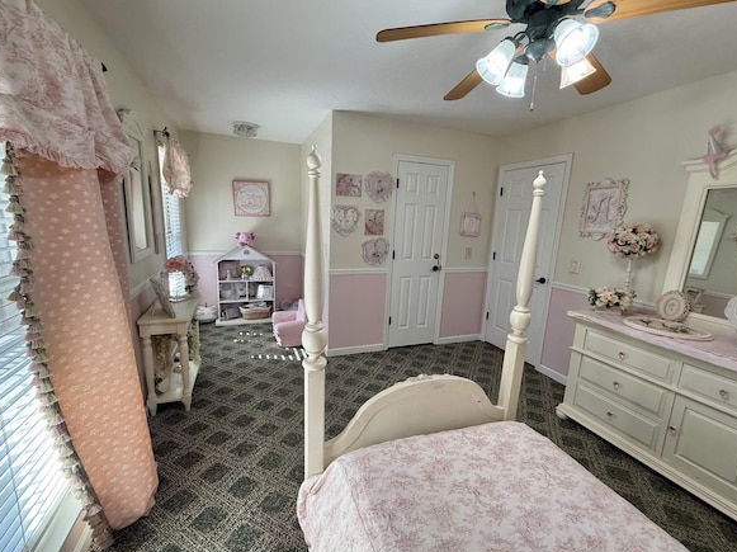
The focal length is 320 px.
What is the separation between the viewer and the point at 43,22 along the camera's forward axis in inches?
38.3

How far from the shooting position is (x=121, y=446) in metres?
1.35

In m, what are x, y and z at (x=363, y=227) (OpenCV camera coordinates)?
(-0.05, -0.48, 3.24)

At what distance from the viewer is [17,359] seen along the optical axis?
107 centimetres

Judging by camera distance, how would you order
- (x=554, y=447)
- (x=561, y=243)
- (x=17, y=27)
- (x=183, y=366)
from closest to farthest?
1. (x=17, y=27)
2. (x=554, y=447)
3. (x=183, y=366)
4. (x=561, y=243)

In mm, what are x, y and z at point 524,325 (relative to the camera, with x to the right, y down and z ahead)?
(736, 237, 1489)

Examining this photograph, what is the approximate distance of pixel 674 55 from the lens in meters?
1.79

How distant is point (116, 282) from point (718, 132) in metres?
3.41

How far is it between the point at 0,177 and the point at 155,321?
4.09 ft

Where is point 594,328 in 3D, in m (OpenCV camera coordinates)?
(1.56, 0.36, 2.18)

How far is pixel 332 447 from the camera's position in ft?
4.23

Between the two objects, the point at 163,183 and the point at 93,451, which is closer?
the point at 93,451

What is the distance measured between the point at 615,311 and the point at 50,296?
3154 millimetres

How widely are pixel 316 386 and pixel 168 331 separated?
4.72 feet

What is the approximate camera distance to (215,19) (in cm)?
164

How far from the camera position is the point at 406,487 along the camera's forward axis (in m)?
1.02

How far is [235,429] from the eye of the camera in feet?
7.02

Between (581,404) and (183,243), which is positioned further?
(183,243)

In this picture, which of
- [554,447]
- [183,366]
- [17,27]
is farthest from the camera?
[183,366]

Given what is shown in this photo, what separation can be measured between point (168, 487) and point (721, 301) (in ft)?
11.0

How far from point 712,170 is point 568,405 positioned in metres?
1.76

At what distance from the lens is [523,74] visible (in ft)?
4.60

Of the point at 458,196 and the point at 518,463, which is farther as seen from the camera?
the point at 458,196
